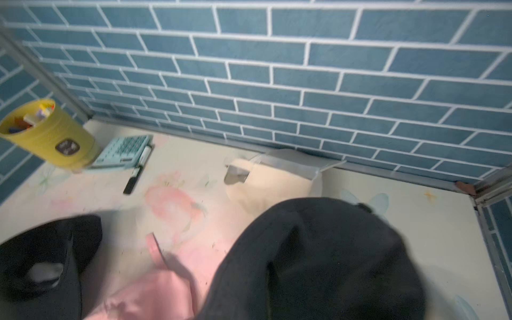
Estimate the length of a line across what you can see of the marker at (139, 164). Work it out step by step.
Actual size ≈ 14.1 cm
Edges: (126, 194), (149, 146)
Size in pixels = sqrt((149 - 126)^2 + (194 - 146)^2) = 53 px
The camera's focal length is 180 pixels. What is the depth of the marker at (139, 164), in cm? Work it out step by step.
Depth = focal length * actual size / size in pixels = 180 * 14.1 / 53 = 47.9 cm
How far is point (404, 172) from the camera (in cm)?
44.7
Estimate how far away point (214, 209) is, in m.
0.428
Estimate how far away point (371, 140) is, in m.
0.408
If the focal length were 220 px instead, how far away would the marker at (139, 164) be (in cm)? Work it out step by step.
Depth = focal length * actual size / size in pixels = 220 * 14.1 / 53 = 58.5 cm
